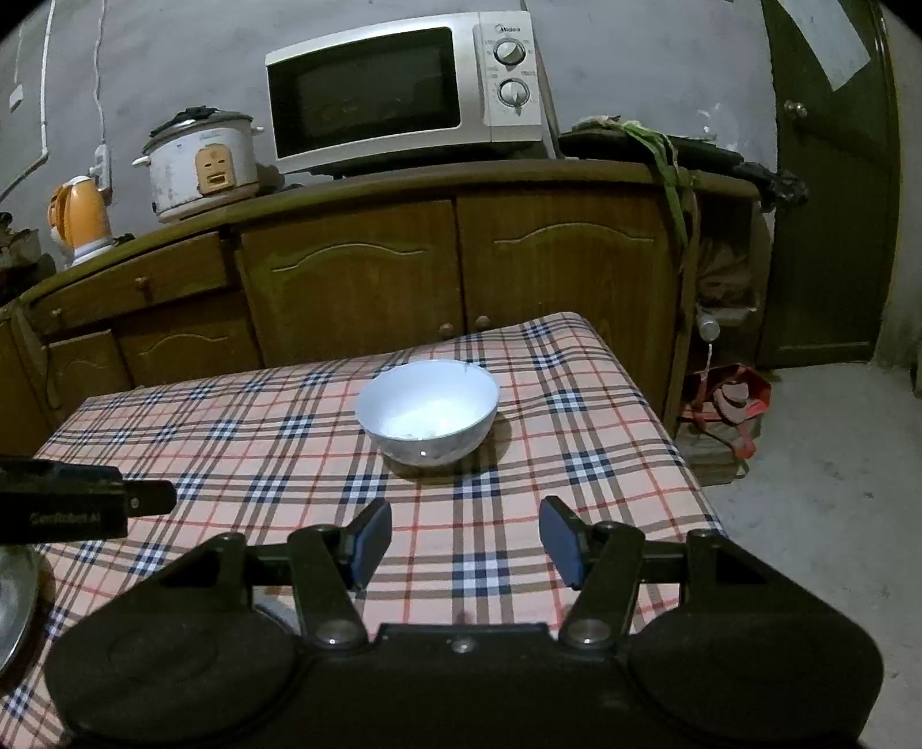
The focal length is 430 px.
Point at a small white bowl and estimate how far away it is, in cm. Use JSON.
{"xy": [427, 412], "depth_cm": 43.0}
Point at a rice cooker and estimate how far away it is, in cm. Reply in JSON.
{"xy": [200, 157], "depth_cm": 67.0}
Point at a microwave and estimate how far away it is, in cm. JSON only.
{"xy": [395, 92], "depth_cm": 56.5}
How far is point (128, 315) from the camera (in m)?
0.689
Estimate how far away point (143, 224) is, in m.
1.023
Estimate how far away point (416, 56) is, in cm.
52.9
